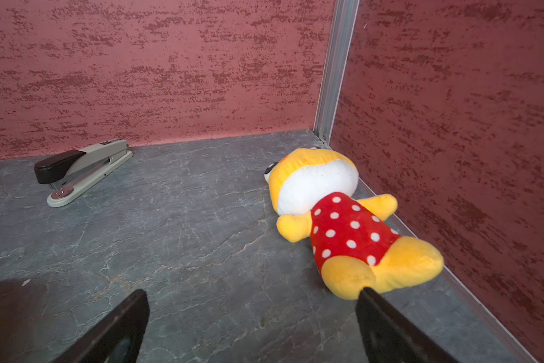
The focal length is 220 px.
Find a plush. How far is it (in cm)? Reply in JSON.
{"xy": [364, 255], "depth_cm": 18.7}
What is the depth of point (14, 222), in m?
0.298
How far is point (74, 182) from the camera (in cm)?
33.9
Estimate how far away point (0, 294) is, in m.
0.222
